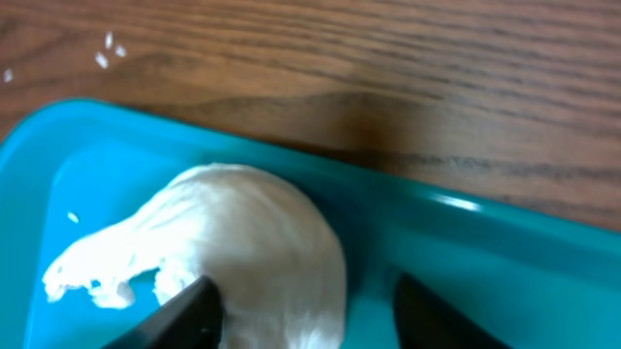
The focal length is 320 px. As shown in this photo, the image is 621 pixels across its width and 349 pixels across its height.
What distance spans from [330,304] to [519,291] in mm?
58

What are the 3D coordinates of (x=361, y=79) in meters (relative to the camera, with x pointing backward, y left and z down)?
(-0.106, -0.018, -0.032)

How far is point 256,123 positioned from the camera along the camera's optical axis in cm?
11.6

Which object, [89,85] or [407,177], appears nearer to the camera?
[407,177]

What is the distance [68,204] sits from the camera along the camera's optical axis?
0.137 meters

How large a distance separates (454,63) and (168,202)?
0.338 feet

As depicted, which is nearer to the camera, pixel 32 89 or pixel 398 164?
pixel 398 164

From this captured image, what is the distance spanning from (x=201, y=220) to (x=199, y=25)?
0.076 metres

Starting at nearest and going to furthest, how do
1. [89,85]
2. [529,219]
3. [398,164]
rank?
[529,219] < [398,164] < [89,85]

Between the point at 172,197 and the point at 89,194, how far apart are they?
5.7 centimetres

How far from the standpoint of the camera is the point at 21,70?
0.469 feet

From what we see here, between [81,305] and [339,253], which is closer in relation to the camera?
[339,253]

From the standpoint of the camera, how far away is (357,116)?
10.7 cm

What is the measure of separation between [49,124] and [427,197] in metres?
0.142

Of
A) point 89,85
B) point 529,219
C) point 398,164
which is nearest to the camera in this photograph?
point 529,219

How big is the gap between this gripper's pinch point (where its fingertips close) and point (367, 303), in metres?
0.026

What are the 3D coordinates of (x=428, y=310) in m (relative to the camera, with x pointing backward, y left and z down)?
(-0.069, -0.027, 0.030)

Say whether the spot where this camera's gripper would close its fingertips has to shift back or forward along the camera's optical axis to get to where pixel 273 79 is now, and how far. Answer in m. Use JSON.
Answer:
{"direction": "forward", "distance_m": 0.019}

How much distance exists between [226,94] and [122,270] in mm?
74

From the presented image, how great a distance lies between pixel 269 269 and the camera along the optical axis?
0.091 meters

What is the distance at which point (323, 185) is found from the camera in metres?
0.102

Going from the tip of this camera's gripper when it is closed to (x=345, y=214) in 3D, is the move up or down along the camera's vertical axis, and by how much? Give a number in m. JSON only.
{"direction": "up", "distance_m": 0.021}

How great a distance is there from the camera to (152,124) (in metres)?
0.109

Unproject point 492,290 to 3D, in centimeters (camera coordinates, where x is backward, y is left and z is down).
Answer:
(-9.7, -5.7, 3.6)

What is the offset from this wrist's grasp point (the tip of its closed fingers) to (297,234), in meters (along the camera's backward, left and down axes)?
(-0.001, 0.003, -0.016)

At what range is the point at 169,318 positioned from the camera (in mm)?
65

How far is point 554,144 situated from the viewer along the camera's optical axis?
0.307ft
